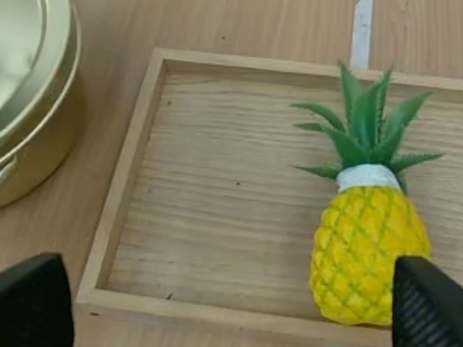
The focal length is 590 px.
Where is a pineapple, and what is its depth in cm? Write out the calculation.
Pixel: (372, 226)
Endpoints: (362, 89), (384, 325)
Apparent size = √((384 − 362)² + (325 − 89)²) = 237 px
Real size ≈ 11.3 cm
Distance from the camera = focal length × real size / apparent size = 590 × 11.3 / 237 = 28.1 cm
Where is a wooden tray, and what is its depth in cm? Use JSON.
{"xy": [211, 215], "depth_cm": 32.8}
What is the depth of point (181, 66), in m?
0.367
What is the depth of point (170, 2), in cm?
41.5
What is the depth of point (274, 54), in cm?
39.1
